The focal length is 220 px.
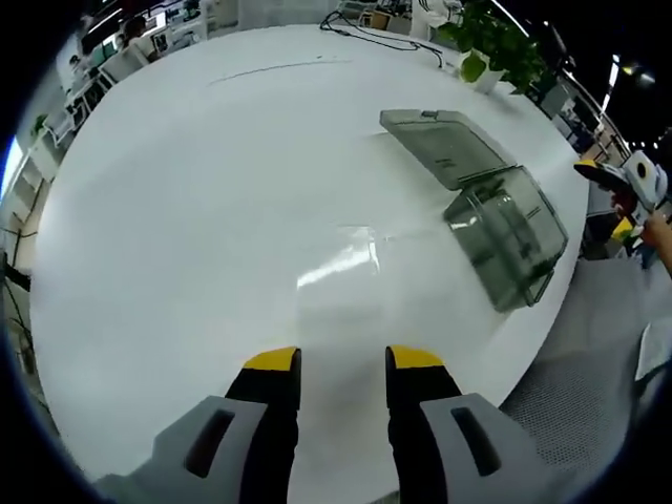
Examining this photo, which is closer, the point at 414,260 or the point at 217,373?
the point at 217,373

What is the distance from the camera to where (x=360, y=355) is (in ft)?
0.439

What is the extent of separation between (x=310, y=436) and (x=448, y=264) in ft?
0.557

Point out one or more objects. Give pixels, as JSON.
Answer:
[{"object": "box", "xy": [505, 236]}]

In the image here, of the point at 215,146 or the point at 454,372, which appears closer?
the point at 454,372

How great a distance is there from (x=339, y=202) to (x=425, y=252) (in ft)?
0.268

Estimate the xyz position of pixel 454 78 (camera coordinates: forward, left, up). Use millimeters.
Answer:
(429, -326, 497)

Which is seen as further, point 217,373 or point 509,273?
point 509,273

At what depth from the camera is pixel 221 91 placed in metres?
0.235

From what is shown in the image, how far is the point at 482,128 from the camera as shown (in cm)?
30.2

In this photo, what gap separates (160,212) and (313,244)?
0.483 ft

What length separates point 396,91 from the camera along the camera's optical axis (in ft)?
0.950

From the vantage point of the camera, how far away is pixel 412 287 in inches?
6.23

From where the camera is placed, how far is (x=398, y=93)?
28.7 cm

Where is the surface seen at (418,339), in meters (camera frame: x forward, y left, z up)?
(0.143, -0.056, -0.064)

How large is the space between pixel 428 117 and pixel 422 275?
7.68 inches

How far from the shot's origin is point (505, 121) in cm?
37.2

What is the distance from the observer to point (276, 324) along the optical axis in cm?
13.3
